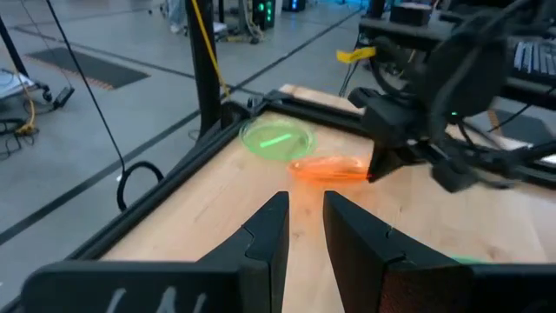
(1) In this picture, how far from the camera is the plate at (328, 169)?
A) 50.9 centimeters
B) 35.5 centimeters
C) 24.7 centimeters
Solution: A
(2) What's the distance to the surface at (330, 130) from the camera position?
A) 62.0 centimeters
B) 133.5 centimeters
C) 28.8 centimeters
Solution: A
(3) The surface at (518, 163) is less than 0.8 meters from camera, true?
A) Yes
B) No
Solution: A
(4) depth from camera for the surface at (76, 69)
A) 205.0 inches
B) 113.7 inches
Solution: B
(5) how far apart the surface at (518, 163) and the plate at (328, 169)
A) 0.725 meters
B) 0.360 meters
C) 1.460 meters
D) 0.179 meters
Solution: B
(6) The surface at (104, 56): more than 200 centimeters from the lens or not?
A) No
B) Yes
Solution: B
